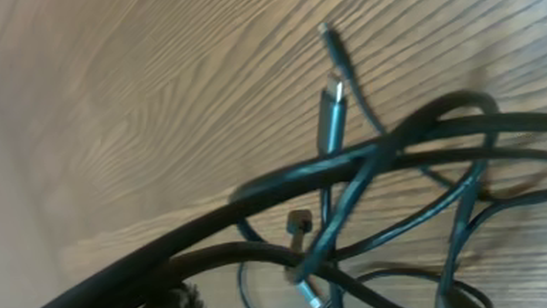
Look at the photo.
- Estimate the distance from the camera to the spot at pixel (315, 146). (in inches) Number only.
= 13.8
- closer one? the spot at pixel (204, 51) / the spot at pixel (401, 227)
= spot at pixel (401, 227)
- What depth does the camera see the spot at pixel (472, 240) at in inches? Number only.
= 10.7
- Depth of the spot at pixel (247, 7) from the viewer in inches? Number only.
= 14.2
